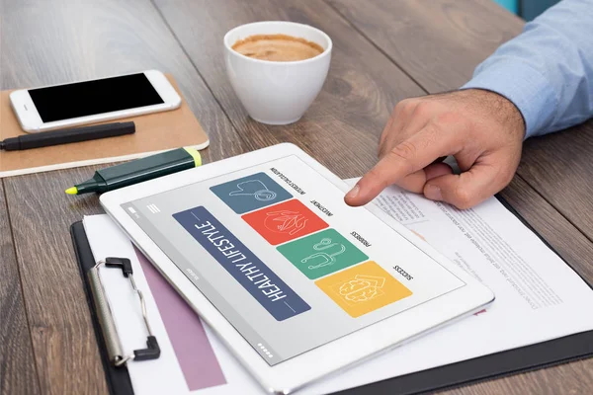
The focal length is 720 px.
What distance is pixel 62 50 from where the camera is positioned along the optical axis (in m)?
1.10

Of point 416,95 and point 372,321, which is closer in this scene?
point 372,321

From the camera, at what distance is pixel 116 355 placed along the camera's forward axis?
1.86 ft

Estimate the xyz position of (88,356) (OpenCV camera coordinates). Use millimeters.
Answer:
(-168, 129, 585)

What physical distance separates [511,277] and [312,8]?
0.75 m

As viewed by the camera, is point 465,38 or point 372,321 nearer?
point 372,321

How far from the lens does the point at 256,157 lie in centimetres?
83

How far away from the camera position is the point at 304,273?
65 cm

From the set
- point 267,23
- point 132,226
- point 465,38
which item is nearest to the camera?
point 132,226

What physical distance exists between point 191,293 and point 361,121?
434mm

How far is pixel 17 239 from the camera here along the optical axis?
714 mm

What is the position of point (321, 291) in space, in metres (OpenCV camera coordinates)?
(0.02, 0.08, 0.63)

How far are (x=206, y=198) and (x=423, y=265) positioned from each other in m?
0.23

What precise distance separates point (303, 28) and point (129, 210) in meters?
0.38

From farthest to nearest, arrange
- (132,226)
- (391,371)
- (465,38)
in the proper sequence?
(465,38)
(132,226)
(391,371)

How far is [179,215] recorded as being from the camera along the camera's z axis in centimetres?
72

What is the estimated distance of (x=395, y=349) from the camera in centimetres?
60

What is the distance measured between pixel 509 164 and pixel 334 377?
39 cm

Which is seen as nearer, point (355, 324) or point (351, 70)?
point (355, 324)

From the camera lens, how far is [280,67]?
88 centimetres

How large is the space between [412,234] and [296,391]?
23cm

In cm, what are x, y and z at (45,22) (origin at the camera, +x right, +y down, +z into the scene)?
(-41, -29, 119)

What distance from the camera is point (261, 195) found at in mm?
756
